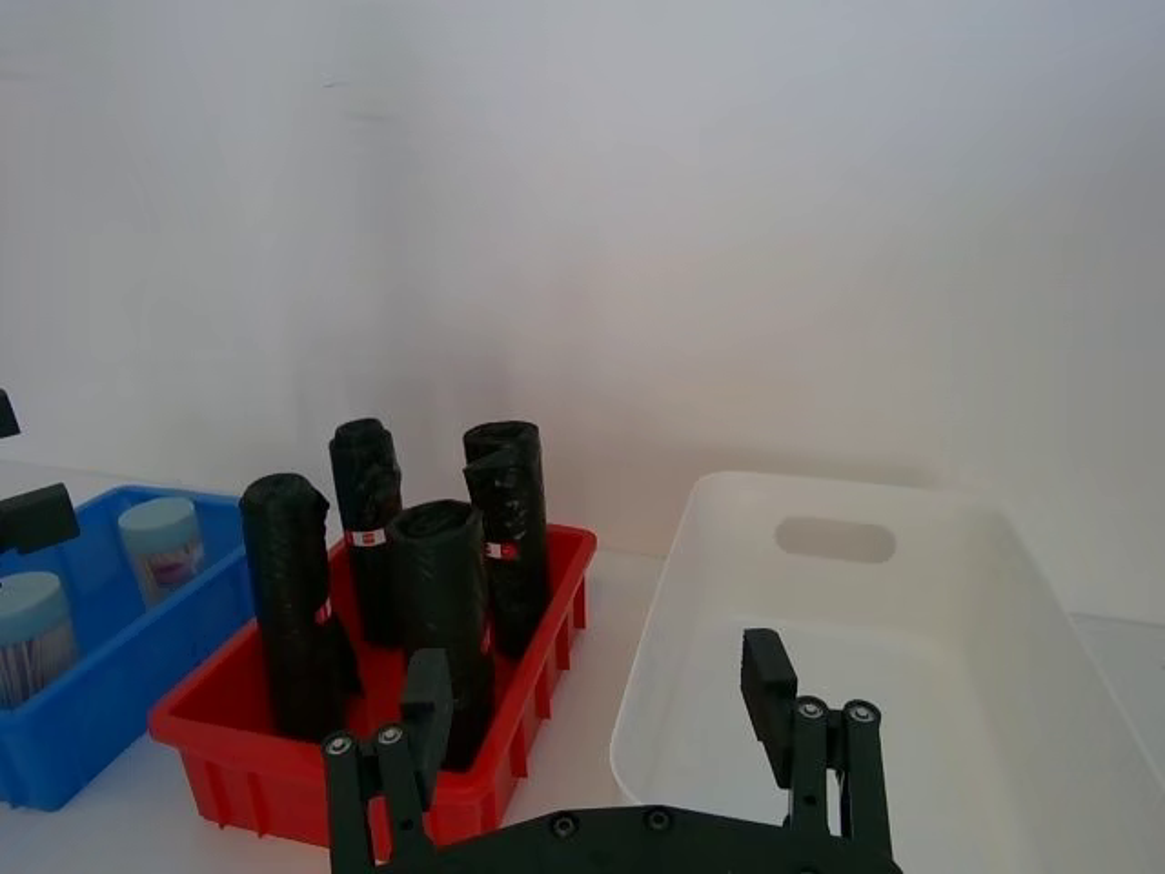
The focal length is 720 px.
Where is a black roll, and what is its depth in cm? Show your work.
Pixel: (310, 656)
Edges: (258, 613), (328, 602)
Apparent size = √((328 − 258)² + (613 − 602)²) = 71 px
True size ≈ 3.6 cm
Distance = focal length × true size / apparent size = 720 × 3.6 / 71 = 36.5 cm
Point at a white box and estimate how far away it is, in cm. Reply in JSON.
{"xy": [907, 601], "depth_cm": 48.1}
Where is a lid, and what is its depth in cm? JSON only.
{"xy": [33, 605], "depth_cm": 41.2}
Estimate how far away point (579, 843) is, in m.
0.107
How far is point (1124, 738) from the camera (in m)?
0.275
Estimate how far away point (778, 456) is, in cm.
55.2
